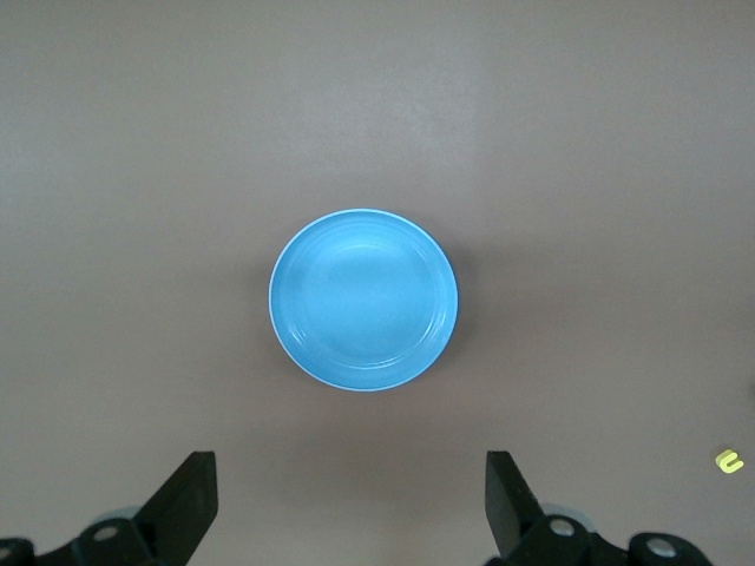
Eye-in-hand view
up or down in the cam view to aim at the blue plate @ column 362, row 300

The gripper, to aim squarely at the blue plate @ column 362, row 300, must move in the image up.

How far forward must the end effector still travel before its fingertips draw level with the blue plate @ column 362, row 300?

For the fingertips to be even with the blue plate @ column 362, row 300, the arm must advance 34.0 centimetres.

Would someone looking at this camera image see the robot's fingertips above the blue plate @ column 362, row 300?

No.

